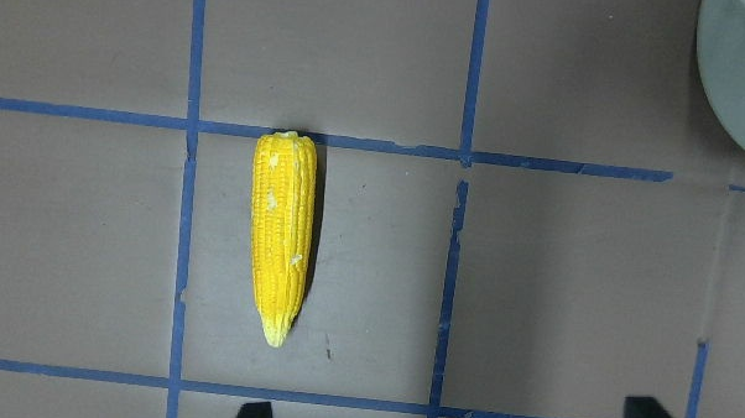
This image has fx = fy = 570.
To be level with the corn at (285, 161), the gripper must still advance 309 millimeters.
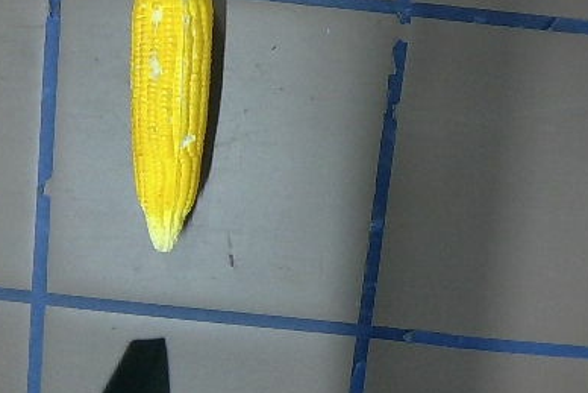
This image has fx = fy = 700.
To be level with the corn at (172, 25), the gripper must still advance 292 millimeters.
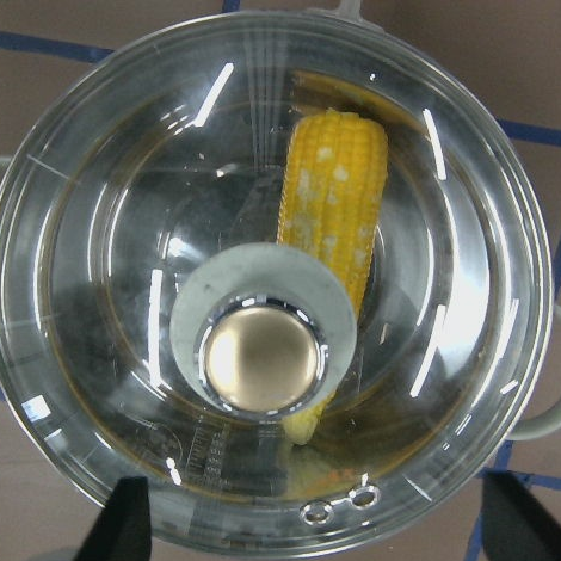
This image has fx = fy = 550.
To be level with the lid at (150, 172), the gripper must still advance 146 millimeters.
